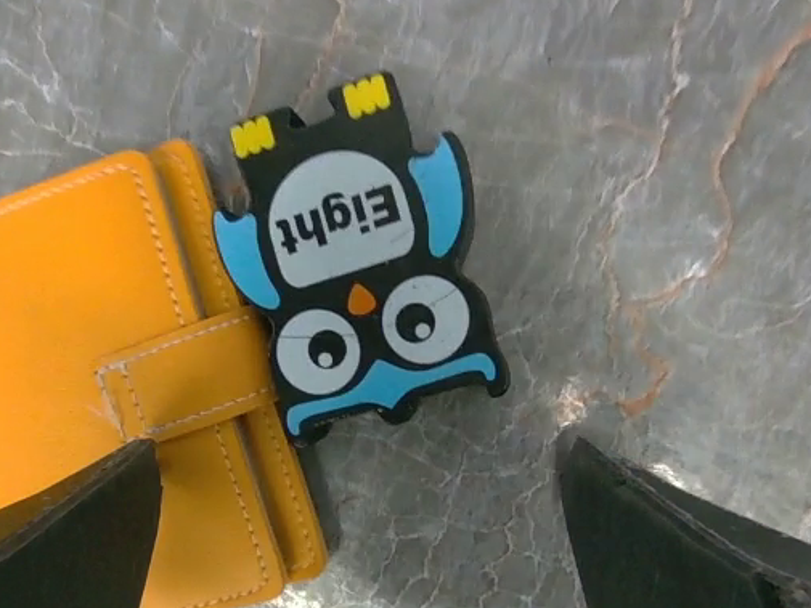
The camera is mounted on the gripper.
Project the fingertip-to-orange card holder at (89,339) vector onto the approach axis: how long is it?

About 2.1 centimetres, forward only.

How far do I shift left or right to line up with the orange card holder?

I'd say 6.0 centimetres left.

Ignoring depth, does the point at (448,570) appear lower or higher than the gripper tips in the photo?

The point at (448,570) is lower in the photo.

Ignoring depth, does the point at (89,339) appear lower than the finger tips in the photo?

No.

